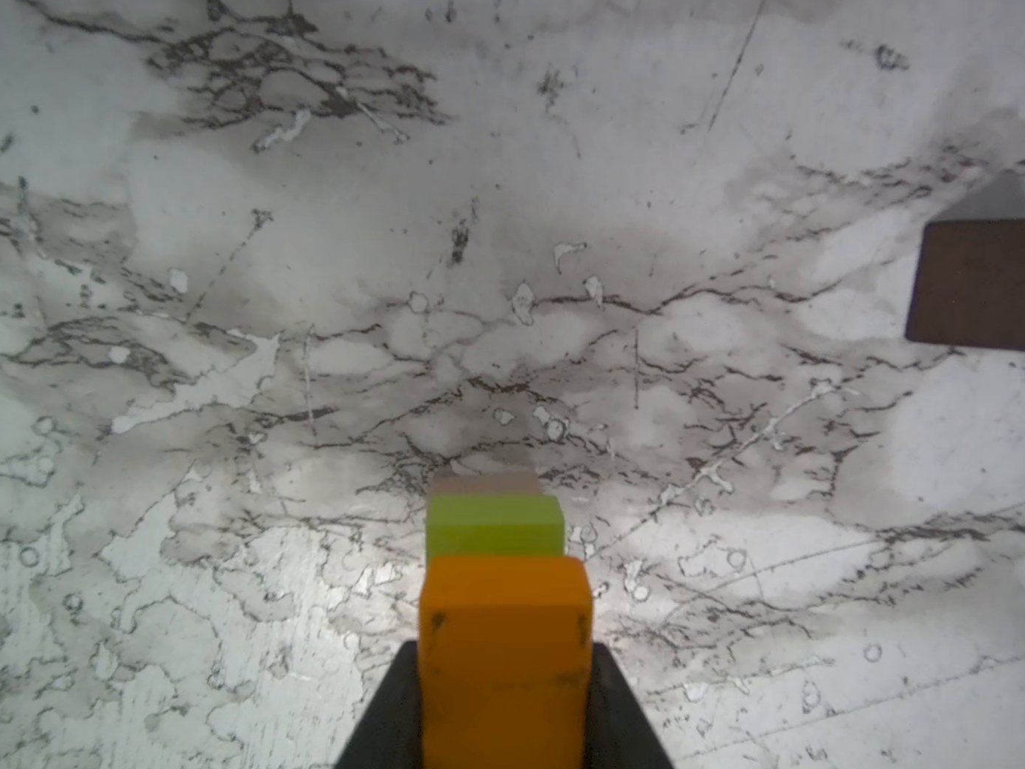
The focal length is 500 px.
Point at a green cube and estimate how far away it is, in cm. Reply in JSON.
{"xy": [472, 525], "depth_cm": 10.5}
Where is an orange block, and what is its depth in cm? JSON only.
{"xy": [506, 611], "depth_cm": 8.0}
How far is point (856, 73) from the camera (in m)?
0.124
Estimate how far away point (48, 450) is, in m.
0.129
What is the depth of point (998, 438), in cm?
14.1
